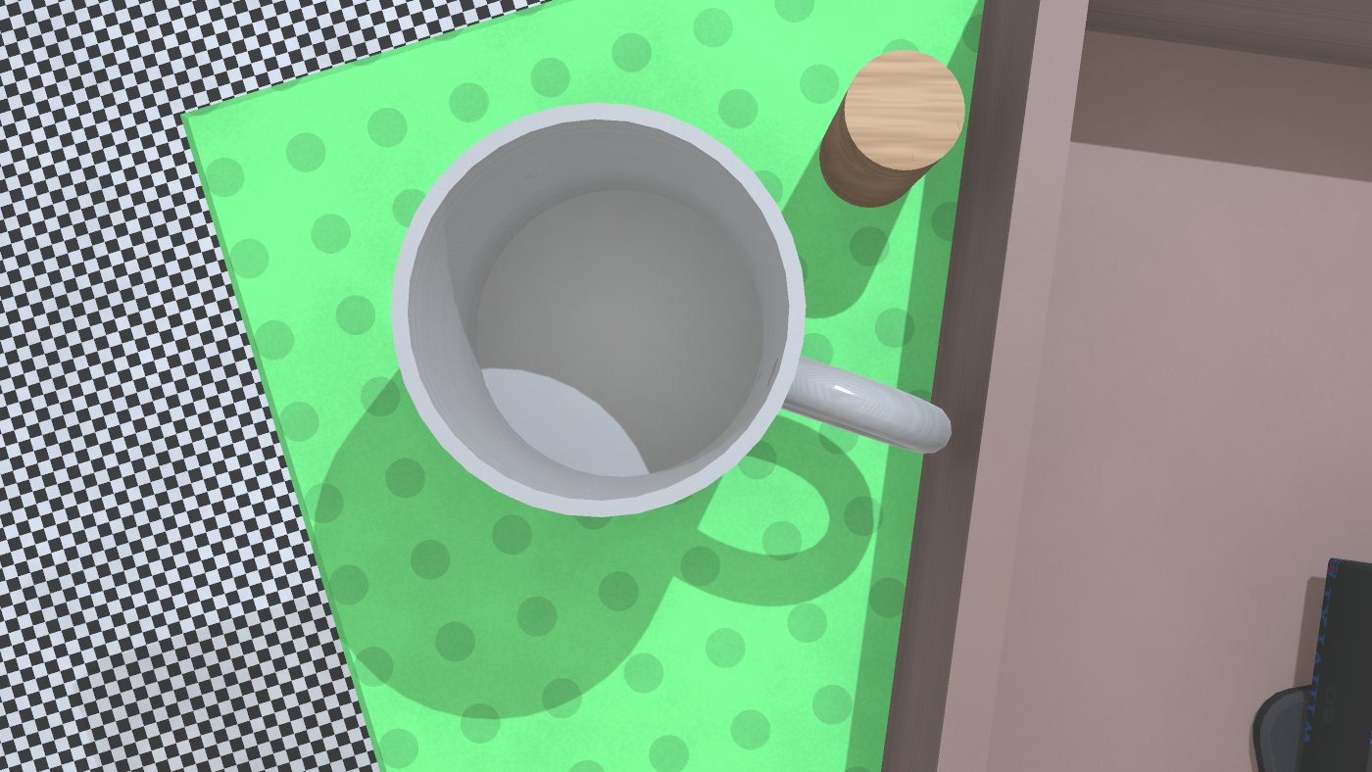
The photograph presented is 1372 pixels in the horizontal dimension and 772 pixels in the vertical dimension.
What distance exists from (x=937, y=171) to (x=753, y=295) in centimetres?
5.4

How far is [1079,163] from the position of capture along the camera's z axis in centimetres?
40.1

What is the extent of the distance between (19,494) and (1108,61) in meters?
0.959

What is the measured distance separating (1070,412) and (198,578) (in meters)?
0.883

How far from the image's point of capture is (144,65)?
1.164m

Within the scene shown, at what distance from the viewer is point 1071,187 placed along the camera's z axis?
1.314ft

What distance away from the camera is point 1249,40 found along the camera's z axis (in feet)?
1.279

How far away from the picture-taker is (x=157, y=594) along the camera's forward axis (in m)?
1.160

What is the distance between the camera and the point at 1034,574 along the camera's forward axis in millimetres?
399

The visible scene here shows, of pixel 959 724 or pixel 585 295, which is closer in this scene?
pixel 959 724

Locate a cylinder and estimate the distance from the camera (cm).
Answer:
[891,127], 33.9 cm

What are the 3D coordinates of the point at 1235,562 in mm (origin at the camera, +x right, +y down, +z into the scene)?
(131, 42, 399)

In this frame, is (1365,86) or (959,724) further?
(1365,86)

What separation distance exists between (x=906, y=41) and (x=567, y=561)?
5.90 inches

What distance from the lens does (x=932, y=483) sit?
38.3cm

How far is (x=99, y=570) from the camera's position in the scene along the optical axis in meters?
1.160

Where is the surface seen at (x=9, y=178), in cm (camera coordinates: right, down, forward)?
(-47.1, -14.4, 116.3)
